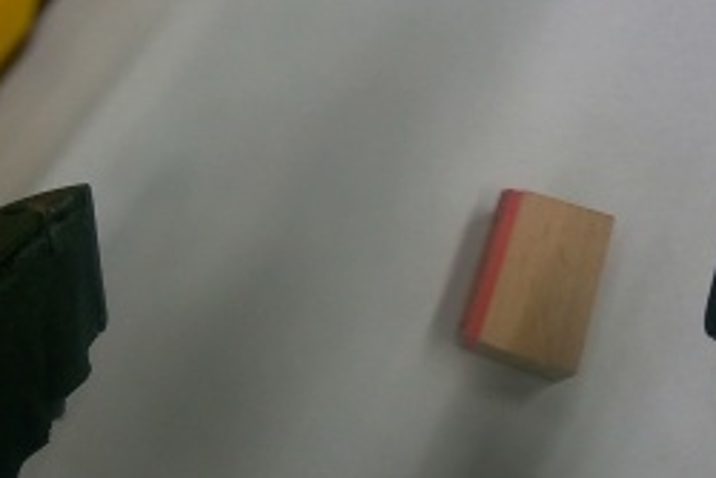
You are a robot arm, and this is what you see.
From the image, estimate how long the wooden block really is. I'd put the wooden block at 1.4 inches.
Can I get the width of the wooden block? I'd say 0.9 inches.
How far off is the wooden block from whoever took this picture? I'd estimate 5.1 inches.
